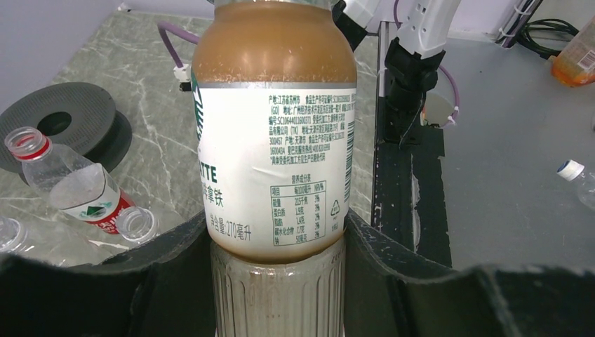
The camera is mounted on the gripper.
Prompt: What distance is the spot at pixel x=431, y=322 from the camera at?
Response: Roughly 5.2 centimetres

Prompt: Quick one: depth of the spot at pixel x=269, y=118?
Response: Roughly 7.5 centimetres

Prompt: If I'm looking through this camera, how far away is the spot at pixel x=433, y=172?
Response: Roughly 53.1 centimetres

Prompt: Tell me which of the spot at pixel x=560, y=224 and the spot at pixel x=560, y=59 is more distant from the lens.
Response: The spot at pixel x=560, y=59

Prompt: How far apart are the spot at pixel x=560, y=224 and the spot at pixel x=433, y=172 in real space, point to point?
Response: Roughly 20.8 centimetres

